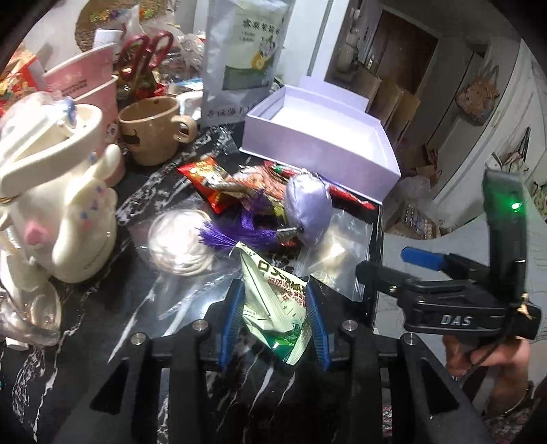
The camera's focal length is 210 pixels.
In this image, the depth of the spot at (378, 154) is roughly 33.2 centimeters.
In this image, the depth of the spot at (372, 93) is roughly 49.0 centimeters.
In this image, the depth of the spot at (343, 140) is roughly 37.0 centimeters.
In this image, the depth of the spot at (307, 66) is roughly 48.7 centimeters.
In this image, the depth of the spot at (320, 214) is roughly 15.9 centimeters.
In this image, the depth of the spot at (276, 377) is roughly 13.5 centimeters.
